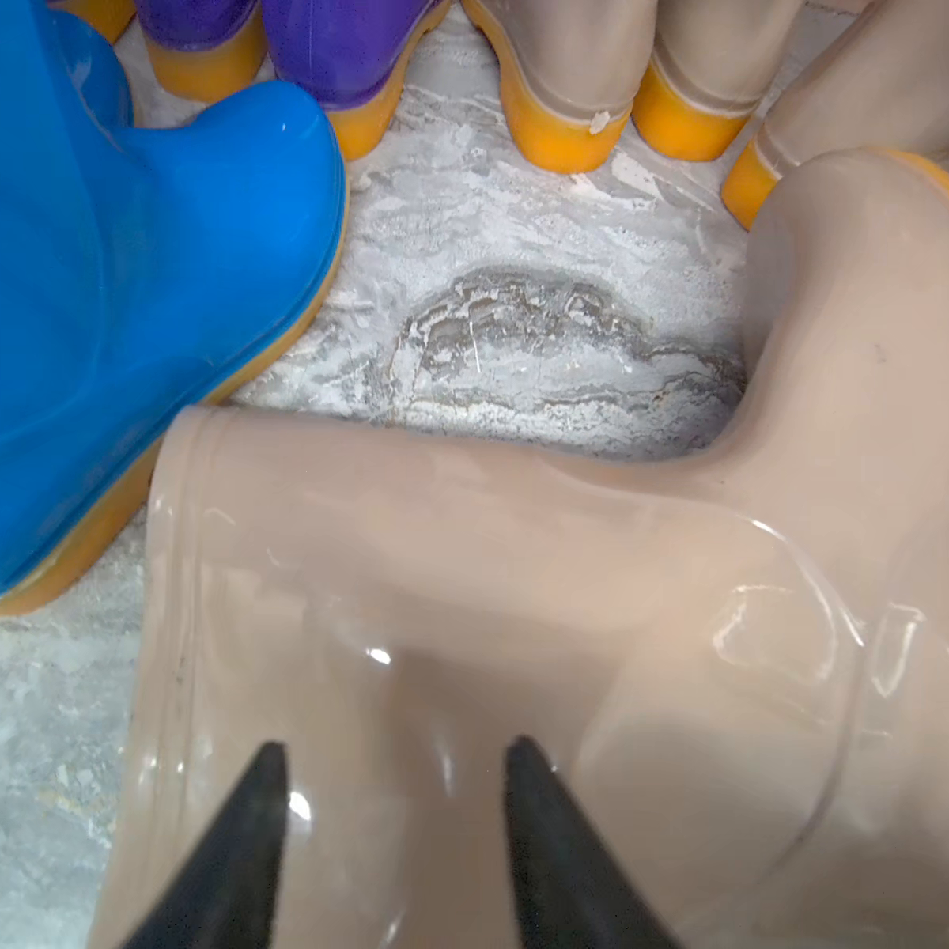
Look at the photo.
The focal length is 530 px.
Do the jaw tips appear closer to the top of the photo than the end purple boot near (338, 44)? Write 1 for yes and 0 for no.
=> 0
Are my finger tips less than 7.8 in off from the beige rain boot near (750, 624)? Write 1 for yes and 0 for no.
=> 1
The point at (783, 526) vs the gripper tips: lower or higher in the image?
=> higher
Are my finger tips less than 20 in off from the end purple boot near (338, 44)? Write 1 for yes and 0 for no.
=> 1
